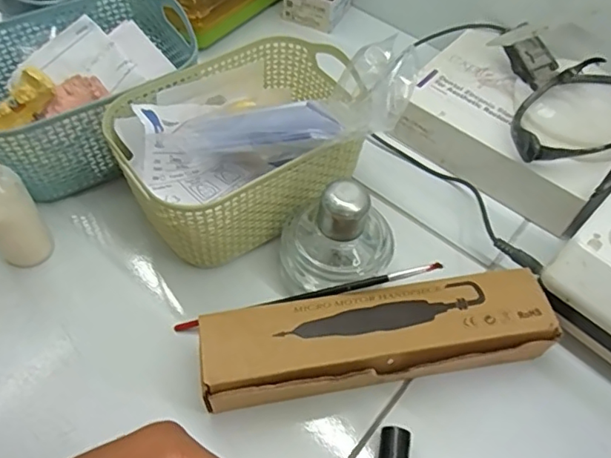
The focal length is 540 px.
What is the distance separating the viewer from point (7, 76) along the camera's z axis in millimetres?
424

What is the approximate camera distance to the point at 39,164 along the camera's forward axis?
0.370m

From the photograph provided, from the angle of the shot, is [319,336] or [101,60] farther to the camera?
[101,60]

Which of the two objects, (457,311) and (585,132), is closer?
(457,311)

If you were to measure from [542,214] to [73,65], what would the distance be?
1.260ft

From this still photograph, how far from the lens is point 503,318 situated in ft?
1.065

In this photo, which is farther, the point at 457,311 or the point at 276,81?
the point at 276,81

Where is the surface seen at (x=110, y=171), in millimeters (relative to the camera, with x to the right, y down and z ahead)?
(-148, -44, 408)

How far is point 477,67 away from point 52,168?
344 mm

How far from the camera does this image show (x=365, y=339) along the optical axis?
31.4 centimetres

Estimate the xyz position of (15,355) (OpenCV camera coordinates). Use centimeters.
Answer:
(-18.2, 8.0, 33.7)

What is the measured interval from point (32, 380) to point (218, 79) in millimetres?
238

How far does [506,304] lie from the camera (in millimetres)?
330

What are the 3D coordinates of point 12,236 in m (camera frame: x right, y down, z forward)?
(-0.188, 0.005, 0.344)

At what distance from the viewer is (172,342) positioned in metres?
0.348

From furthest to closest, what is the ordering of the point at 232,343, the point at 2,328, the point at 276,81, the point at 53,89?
the point at 276,81
the point at 53,89
the point at 2,328
the point at 232,343

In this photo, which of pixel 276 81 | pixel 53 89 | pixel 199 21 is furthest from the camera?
pixel 199 21

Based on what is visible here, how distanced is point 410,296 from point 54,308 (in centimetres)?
23.2

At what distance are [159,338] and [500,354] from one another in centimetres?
21.4

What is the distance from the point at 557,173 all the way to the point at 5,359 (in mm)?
388

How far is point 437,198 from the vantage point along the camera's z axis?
0.437 m

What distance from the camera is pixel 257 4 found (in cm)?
54.1

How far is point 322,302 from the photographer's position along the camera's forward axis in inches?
12.92
